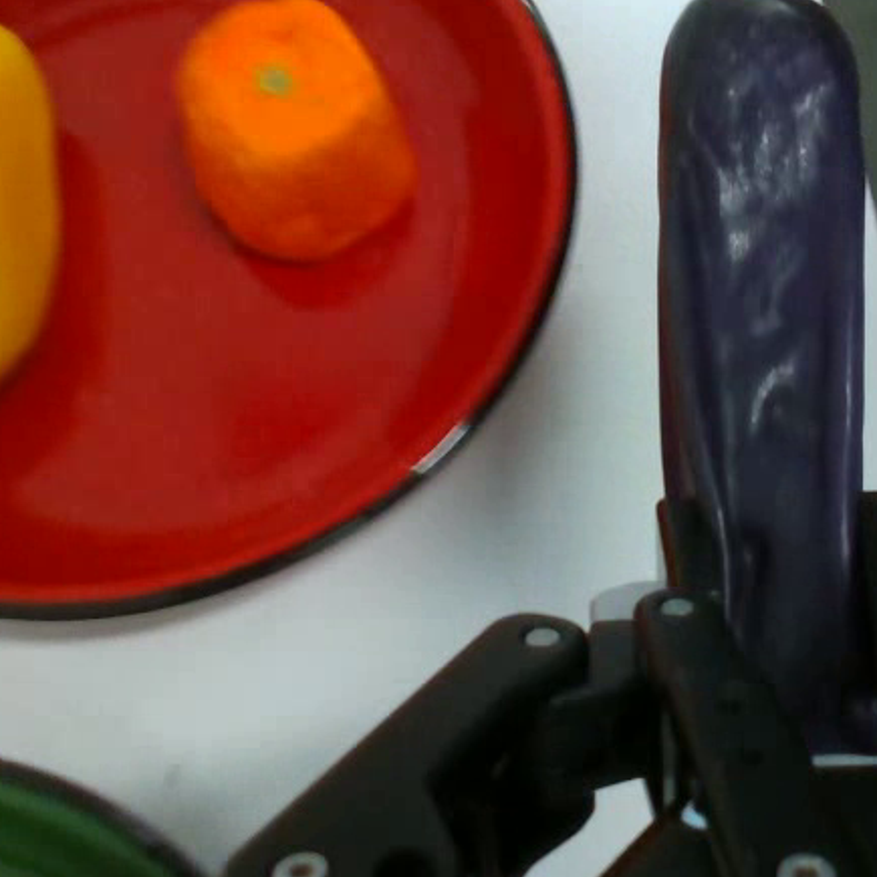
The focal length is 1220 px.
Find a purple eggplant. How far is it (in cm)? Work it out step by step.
Position in the image: (759, 148)
Endpoints: (662, 374), (861, 365)
Size in pixels = √((861 - 662)² + (374 - 365)²) = 199 px
Physical size ≈ 3.0 cm
Depth = focal length × physical size / size in pixels = 1220 × 3.0 / 199 = 18.4 cm
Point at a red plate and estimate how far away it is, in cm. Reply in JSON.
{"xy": [216, 406], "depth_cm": 34.6}
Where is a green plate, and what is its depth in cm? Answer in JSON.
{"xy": [25, 839], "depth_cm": 27.7}
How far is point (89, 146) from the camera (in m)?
0.377
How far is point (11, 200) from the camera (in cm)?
32.8
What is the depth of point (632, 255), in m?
0.369
